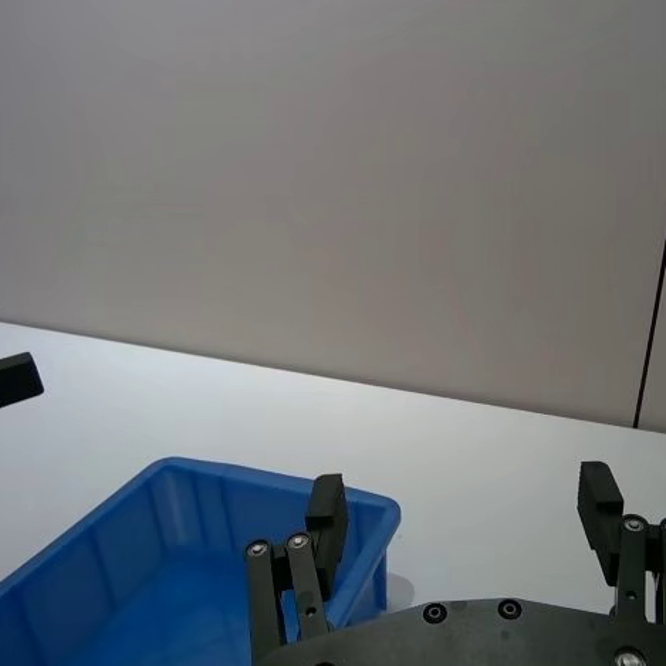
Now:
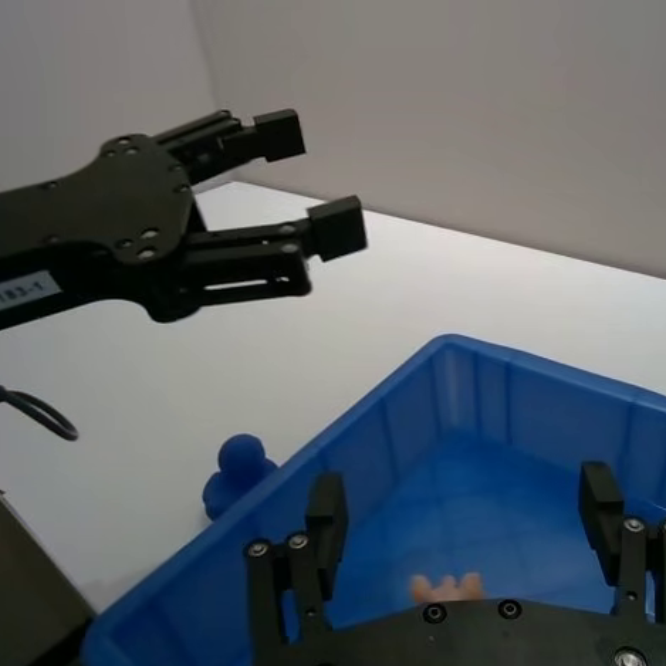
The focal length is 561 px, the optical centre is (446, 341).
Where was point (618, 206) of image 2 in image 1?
[341, 328]
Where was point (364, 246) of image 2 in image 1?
[41, 392]
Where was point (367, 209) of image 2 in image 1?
[106, 338]
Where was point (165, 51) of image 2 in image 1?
out of view
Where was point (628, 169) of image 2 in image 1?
[344, 298]
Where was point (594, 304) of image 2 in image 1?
[324, 414]
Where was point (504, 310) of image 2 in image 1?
[241, 428]
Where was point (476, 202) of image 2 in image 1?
[217, 328]
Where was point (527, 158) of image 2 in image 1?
[260, 289]
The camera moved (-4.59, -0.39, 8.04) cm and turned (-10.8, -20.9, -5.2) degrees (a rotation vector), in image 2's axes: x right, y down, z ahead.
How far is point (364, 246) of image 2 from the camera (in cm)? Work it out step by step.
In image 1: (41, 392)
Lens distortion: small
Without the rotation = (41, 392) rotated by (10.8, 20.9, 5.2) degrees = (297, 262)
Parallax in x = 297 − 364 = -67 px
Pixels from centre = 297 − 446 = -149 px
Depth = (focal length × move right − pixels from centre × move ahead) ÷ parallax = (561 × (-4.59) − (-149) × 8.04) ÷ (-67) = (-2574.99 − (-1197.96)) ÷ (-67) = -1377.03 ÷ (-67) = 20.6 cm
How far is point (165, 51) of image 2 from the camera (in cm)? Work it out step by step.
In image 1: out of view, so can't triangulate
Depth ≈ 72.6 cm
